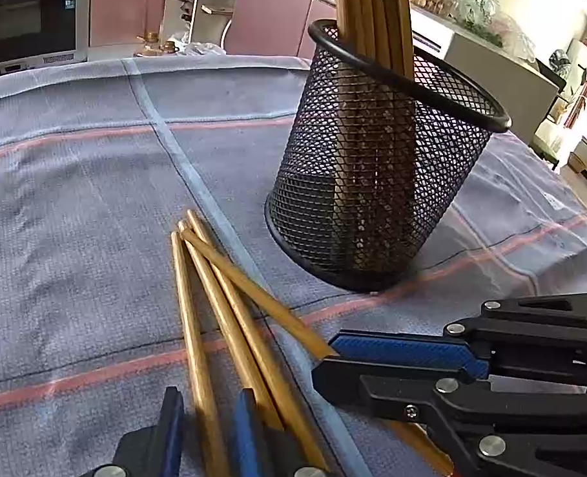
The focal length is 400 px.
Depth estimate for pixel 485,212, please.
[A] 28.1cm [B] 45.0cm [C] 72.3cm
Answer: A
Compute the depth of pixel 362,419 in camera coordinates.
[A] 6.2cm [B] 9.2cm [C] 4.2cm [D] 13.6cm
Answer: D
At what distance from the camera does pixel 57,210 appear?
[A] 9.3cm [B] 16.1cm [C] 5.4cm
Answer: B
